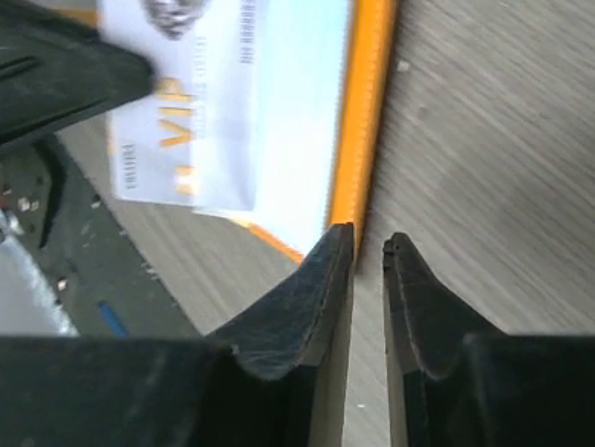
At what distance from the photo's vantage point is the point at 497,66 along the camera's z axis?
150mm

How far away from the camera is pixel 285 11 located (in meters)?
0.19

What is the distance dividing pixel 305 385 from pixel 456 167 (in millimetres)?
116

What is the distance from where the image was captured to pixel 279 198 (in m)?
0.22

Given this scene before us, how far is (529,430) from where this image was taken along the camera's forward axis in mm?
31

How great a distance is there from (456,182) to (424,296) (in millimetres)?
80

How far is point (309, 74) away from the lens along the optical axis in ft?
0.63

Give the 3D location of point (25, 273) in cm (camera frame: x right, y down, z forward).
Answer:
(-18.5, 3.3, 44.2)

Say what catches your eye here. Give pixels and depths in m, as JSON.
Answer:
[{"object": "pale credit card", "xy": [184, 132], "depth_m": 0.225}]

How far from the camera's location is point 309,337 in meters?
0.08

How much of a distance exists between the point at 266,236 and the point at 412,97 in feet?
0.28

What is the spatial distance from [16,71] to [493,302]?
0.17m

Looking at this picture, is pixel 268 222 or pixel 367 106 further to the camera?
pixel 268 222

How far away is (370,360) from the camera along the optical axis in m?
0.21

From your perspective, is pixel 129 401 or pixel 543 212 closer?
pixel 129 401

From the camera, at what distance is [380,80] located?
170mm

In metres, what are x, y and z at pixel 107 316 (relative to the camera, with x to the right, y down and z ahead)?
(-0.105, 0.051, 0.357)
